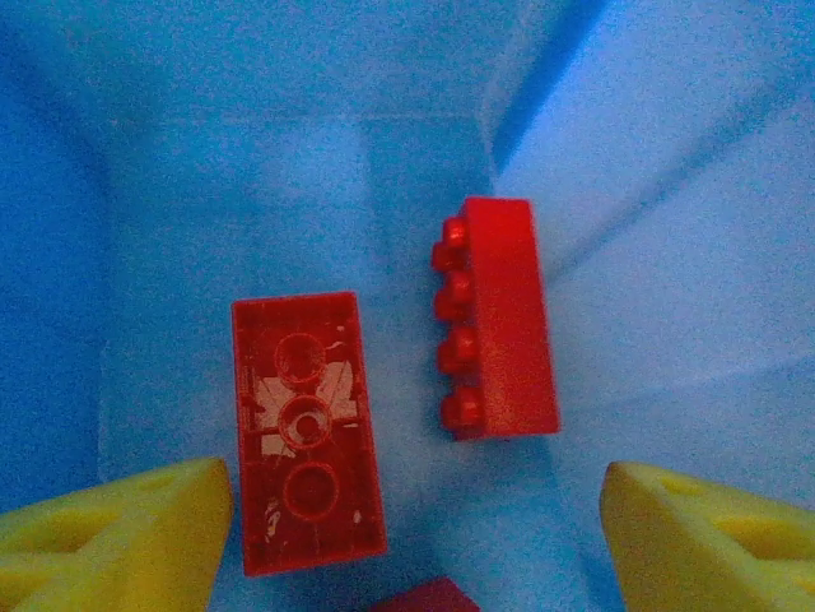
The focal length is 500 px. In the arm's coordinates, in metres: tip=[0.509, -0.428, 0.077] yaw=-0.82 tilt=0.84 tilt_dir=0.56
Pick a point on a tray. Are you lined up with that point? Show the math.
Tray: at (190, 190)
Spot straight below the gripper: (381, 487)
Gap right in the image ≈ -0.062 m
Gap up in the image ≈ 0.087 m
Image right, in the arm's axes = (cos(yaw), sin(yaw)) = (cos(-0.82), sin(-0.82)) = (0.682, -0.731)
Image up, in the arm's axes = (-sin(yaw), cos(yaw)) = (0.731, 0.682)
Move = gap right × image right + gap up × image up = -0.062 × (0.682, -0.731) + 0.087 × (0.731, 0.682) = (0.021, 0.105) m
New position = tip + move = (0.509, -0.428) + (0.021, 0.105) = (0.530, -0.323) m
Distance to move = √(0.021² + 0.105²) = 0.107 m
Lined up (within 0.02 m)? 0.107 ≥ 0.02, so no
